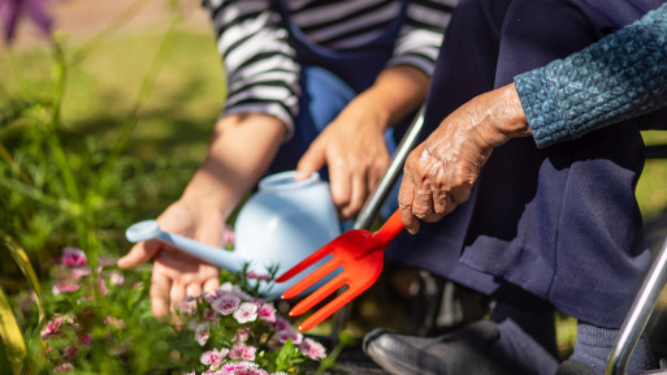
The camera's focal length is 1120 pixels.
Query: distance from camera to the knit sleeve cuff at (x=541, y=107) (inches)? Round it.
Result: The camera sees the knit sleeve cuff at (x=541, y=107) at a depth of 47 inches.
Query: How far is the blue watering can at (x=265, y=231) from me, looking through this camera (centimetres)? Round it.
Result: The blue watering can at (x=265, y=231) has a depth from the camera of 152 centimetres.
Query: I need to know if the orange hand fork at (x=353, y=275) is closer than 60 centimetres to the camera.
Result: no
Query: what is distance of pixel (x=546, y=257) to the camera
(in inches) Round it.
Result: The range from the camera to pixel (x=546, y=257) is 52 inches.
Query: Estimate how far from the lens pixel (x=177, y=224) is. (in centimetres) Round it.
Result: In this image, the depth of pixel (x=177, y=224) is roughly 157 centimetres.
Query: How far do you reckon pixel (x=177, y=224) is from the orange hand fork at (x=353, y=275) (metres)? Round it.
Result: Measured in 3D, the distance from pixel (x=177, y=224) to the orange hand fork at (x=353, y=275) is 0.31 metres.
